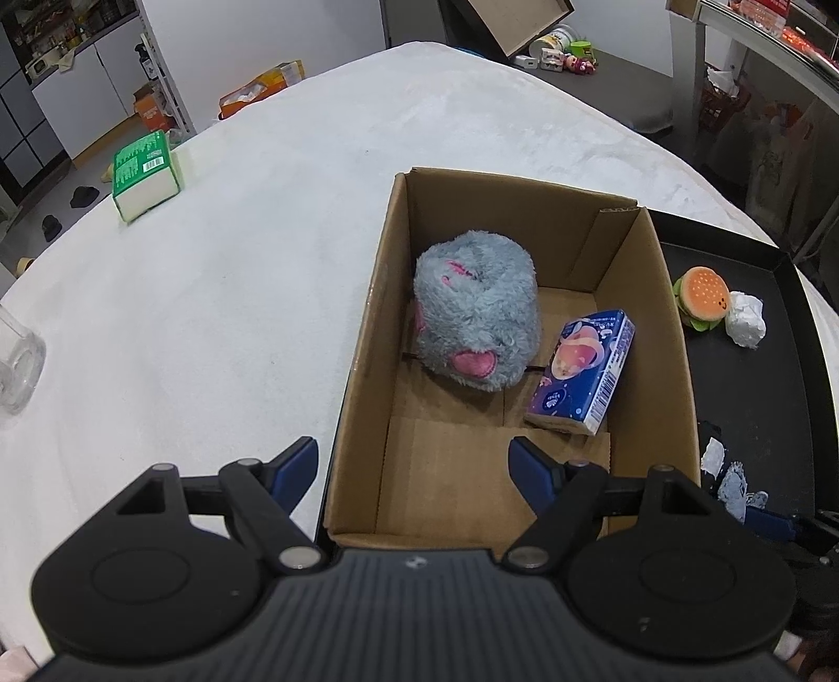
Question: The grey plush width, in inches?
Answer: 3

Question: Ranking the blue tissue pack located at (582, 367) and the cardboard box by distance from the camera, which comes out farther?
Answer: blue tissue pack

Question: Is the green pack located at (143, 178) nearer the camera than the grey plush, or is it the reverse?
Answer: grey plush

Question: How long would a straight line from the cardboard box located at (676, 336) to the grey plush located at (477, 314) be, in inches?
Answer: 4

